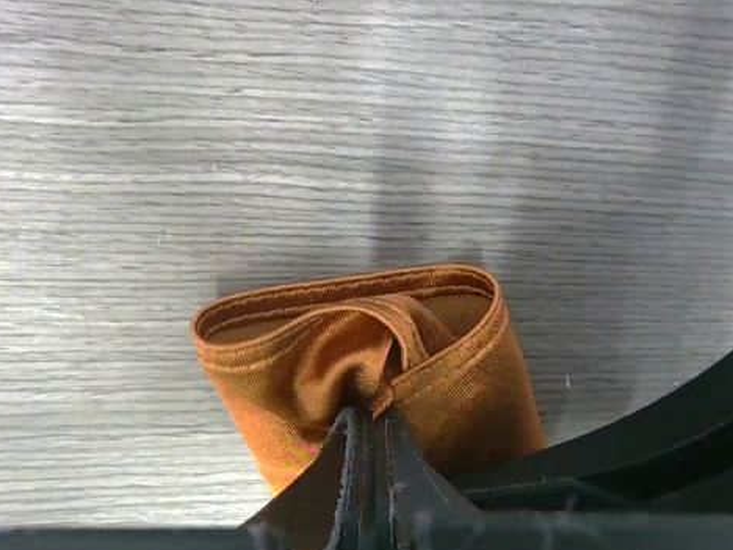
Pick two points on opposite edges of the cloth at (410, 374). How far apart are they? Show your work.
True size ≈ 7.0 cm
Opposite edges: (224, 400), (523, 359)
Size in pixels = √((523 − 224)² + (400 − 359)²) = 302 px
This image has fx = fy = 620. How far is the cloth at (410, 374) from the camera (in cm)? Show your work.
Depth = focal length × true size ÷ size in pixels = 620 × 7.0 ÷ 302 = 14.4 cm
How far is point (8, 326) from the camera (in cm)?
13.3
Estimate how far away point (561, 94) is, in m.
0.133
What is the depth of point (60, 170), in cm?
12.1
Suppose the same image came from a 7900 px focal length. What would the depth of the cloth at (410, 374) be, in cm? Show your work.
Depth = focal length × true size ÷ size in pixels = 7900 × 7.0 ÷ 302 = 183.1 cm
